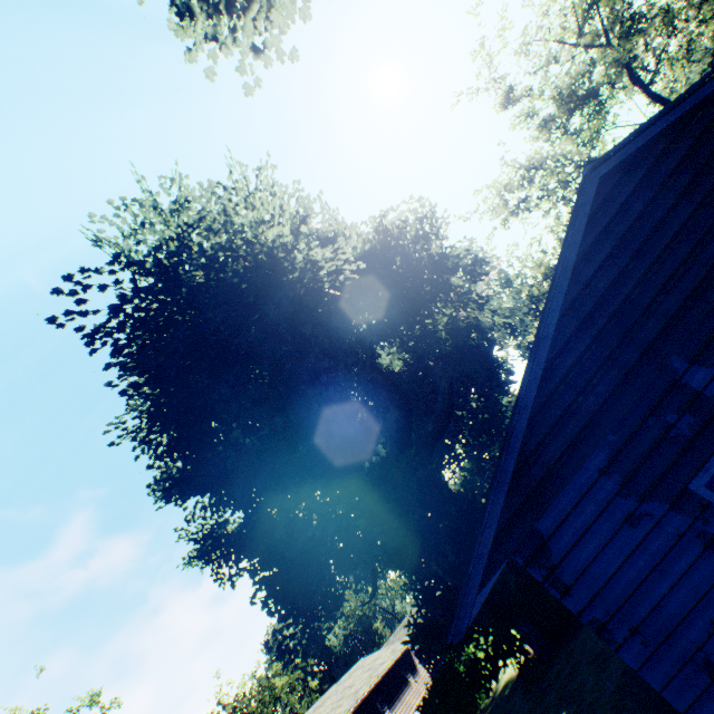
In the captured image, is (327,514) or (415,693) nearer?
(327,514)

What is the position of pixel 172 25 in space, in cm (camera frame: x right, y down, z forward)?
(-534, -959, 1032)

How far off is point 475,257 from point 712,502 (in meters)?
17.4

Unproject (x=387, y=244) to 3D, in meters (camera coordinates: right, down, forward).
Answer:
(1.70, -6.22, 19.81)

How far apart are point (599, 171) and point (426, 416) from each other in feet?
66.7

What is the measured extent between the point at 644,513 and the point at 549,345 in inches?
92.0

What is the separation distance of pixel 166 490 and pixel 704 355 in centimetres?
2358

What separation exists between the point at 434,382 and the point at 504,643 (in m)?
14.4

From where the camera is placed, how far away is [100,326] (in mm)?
12180

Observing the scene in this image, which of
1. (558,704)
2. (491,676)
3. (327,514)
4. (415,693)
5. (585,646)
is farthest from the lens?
(415,693)

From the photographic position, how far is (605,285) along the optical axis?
17.2 ft

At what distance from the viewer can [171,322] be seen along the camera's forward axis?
43.4 ft

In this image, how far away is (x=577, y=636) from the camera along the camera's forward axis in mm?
13422

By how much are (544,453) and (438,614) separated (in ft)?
48.4

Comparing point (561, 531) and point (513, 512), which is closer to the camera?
point (561, 531)

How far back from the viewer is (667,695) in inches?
155

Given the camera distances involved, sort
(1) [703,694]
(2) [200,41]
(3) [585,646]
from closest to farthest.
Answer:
1. (1) [703,694]
2. (2) [200,41]
3. (3) [585,646]

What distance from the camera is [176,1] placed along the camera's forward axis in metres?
8.88

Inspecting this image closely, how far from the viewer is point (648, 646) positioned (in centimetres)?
410

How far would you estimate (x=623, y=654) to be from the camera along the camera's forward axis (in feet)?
13.7

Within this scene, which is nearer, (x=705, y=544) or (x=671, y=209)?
(x=705, y=544)

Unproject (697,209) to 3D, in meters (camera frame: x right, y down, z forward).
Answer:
(4.70, -2.04, 4.92)

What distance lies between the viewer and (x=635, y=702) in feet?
25.6
